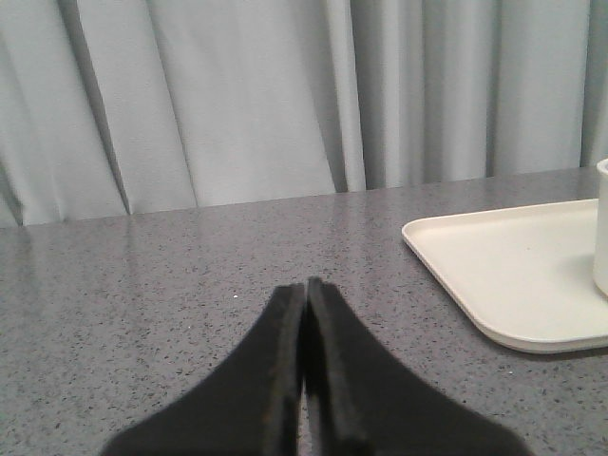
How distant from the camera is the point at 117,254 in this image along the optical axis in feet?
1.604

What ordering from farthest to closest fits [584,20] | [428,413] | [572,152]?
[572,152]
[584,20]
[428,413]

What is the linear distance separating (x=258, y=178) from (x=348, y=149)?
12.8cm

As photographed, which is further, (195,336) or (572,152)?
(572,152)

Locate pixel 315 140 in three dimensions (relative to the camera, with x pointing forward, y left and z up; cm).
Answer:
(62.5, -1.5, 9.0)

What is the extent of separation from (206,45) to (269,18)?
8.5 centimetres

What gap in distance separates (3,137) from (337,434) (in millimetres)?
661

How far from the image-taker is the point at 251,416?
0.060 meters

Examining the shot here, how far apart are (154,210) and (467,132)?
0.439m

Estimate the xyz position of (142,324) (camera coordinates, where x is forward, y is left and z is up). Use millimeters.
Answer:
(345, 120, -87)

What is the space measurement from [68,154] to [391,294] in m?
0.449

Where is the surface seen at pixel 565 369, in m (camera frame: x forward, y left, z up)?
(0.256, -0.142, -0.089)

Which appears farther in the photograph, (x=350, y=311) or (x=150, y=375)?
(x=150, y=375)

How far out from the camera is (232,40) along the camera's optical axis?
0.580 metres

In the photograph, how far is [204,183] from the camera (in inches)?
24.76

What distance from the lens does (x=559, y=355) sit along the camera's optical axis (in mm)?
268

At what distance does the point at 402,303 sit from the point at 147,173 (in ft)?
1.306

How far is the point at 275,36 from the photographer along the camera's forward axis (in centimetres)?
57.5

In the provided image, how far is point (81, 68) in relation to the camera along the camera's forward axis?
574mm

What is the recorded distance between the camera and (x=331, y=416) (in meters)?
0.068

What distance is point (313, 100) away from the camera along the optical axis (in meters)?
0.615

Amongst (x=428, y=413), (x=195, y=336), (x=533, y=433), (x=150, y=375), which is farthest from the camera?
(x=195, y=336)

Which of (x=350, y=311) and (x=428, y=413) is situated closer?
(x=428, y=413)
